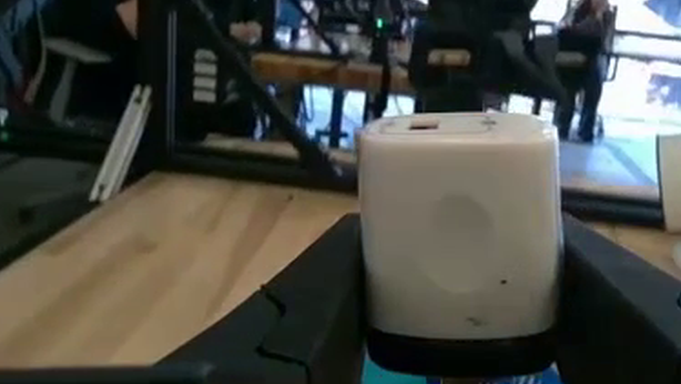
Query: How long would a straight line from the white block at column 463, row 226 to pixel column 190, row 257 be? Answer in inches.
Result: ~20.0 inches.
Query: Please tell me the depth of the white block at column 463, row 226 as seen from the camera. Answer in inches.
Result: ~3.3 inches.
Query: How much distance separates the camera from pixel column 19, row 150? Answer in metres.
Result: ~0.822 metres.
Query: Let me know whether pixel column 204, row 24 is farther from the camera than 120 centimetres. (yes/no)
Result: No.
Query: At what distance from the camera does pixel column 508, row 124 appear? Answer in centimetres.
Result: ~8.8 centimetres.
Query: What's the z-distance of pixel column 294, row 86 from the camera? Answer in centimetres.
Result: ~177.5 centimetres.
